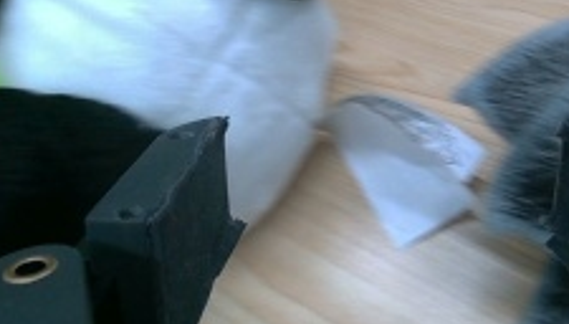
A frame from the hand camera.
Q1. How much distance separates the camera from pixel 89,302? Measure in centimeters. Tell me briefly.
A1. About 6.6 centimeters from the camera.

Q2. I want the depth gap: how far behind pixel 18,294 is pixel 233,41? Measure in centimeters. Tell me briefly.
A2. 11.1 centimeters behind.

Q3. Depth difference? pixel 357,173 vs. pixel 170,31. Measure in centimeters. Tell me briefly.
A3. About 5.7 centimeters.

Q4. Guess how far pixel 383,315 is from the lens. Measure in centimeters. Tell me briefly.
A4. About 19.5 centimeters from the camera.

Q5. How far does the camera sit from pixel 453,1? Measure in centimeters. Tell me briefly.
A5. I'd say 26.0 centimeters.

